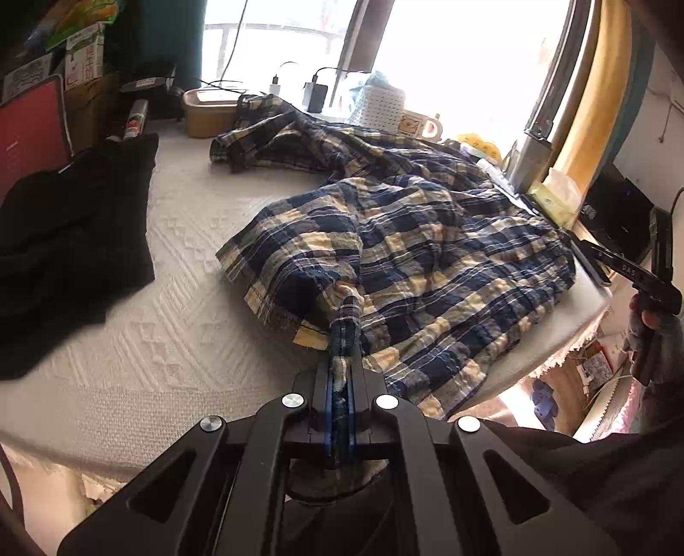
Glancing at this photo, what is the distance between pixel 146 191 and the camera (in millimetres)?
191

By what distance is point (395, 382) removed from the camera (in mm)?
136

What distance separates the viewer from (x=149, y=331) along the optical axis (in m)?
0.129

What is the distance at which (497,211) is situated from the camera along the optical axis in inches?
11.98

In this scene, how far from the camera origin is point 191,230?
193 millimetres

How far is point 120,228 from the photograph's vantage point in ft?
0.489

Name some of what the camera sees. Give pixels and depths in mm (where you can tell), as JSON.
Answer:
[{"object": "black garment", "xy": [72, 239]}, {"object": "white textured table cover", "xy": [171, 308], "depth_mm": 144}]

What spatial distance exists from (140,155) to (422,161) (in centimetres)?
37.3

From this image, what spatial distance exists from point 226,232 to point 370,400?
0.588 ft

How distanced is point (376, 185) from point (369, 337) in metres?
0.172

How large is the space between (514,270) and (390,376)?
188 mm

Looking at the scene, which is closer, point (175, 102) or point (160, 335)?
point (160, 335)

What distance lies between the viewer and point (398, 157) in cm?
29.8

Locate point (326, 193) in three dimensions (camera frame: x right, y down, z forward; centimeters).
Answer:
(-1.1, -7.3, 20.8)

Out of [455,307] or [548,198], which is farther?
[548,198]

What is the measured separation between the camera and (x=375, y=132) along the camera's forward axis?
414mm

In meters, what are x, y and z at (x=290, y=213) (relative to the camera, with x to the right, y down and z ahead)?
(-0.035, -0.048, 0.178)

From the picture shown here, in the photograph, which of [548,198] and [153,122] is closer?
[153,122]
